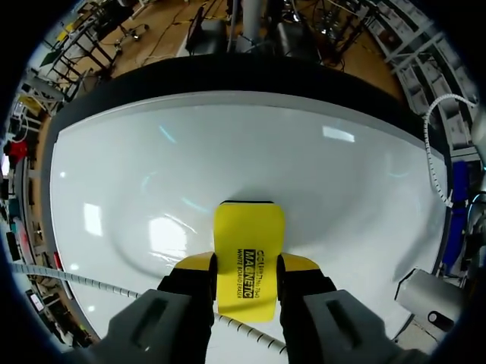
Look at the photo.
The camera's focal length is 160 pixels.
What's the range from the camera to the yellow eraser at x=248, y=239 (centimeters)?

I'd say 9.6 cm.

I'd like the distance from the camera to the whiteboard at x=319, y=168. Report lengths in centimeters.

It's 13.4 cm away.

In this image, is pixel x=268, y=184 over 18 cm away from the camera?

no

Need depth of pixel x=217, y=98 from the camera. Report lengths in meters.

0.133 m.

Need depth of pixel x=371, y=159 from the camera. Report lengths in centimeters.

13.6 cm from the camera.

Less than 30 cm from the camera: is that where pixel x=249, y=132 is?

yes

